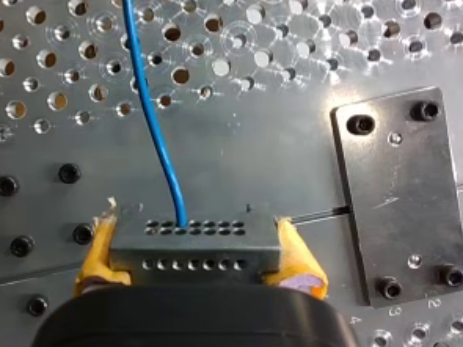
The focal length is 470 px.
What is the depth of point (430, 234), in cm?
22.9
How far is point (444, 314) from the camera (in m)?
0.24
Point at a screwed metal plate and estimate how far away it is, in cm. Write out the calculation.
Position in the image: (396, 164)
Opposite edges: (386, 98), (419, 297)
Span in the image = sqrt((419 - 386)^2 + (297 - 98)^2) = 202 px
True span ≈ 9.8 cm
Depth = focal length * true span / span in the image = 470 * 9.8 / 202 = 22.8 cm
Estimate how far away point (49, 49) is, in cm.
22.2
